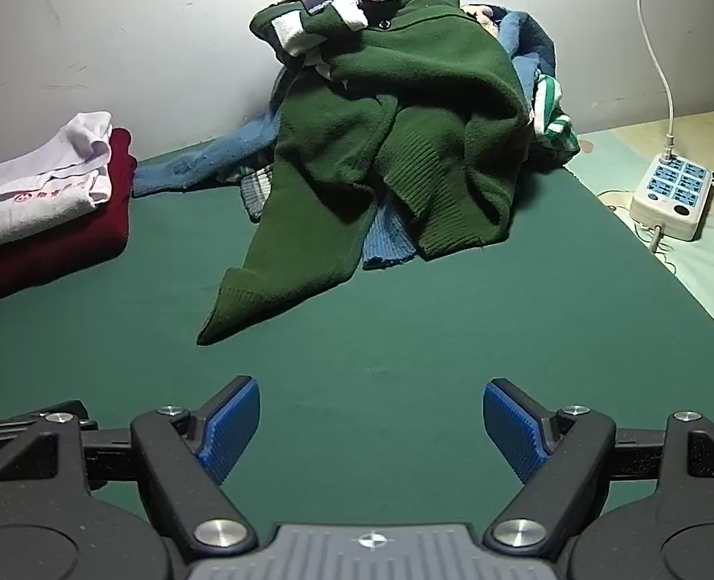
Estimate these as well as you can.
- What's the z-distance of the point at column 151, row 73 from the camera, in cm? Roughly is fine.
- roughly 55 centimeters
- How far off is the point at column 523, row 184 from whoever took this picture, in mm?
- roughly 470 millimeters
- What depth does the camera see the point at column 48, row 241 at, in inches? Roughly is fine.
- roughly 17 inches
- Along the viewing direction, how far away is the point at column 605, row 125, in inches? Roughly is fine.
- roughly 31 inches
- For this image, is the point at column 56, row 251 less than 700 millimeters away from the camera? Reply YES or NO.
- YES
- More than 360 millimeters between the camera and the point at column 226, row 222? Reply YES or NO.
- YES
